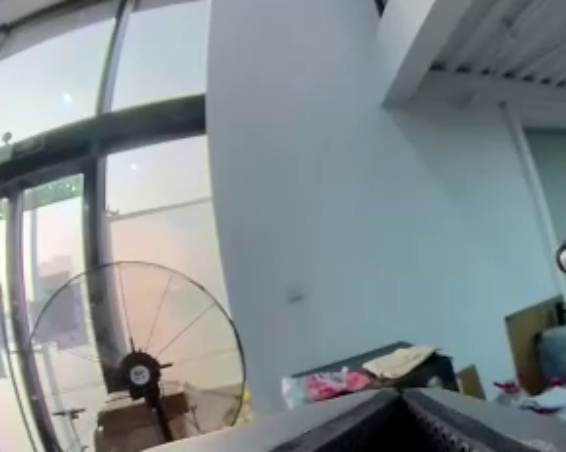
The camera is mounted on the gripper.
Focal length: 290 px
> The spot at (549, 336) or the spot at (483, 90): which one is farther away from the camera?
[a] the spot at (549, 336)
[b] the spot at (483, 90)
[b]
> Report the depth value at the spot at (282, 96).
[a] 2.0 meters
[b] 0.2 meters
[c] 0.4 meters
[d] 0.9 meters
[a]
> How far off is the spot at (428, 174) from whoever took this picture?
[a] 0.4 meters
[b] 0.7 meters
[c] 1.8 meters
[d] 1.1 meters
[c]
> how far away is the spot at (514, 369) from the camera in this shot
[a] 1.0 meters
[b] 1.5 meters
[b]
> Please report the distance between the lens and the spot at (442, 191).
[a] 7.1 meters
[b] 1.8 meters
[c] 3.6 meters
[b]
> How far off is the spot at (285, 271) from whoever took this picture?
[a] 3.1 meters
[b] 0.9 meters
[c] 1.7 meters
[d] 0.5 meters
[c]
